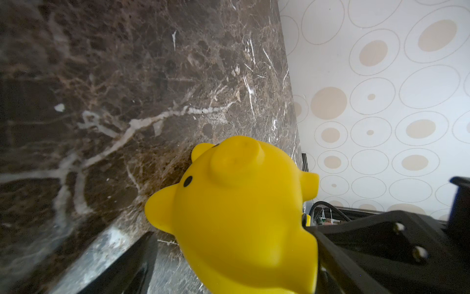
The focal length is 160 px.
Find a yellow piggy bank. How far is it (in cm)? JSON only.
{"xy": [230, 211], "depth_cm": 8.3}
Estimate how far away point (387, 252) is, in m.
0.110
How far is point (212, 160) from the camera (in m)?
0.098
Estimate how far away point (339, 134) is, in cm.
58.3
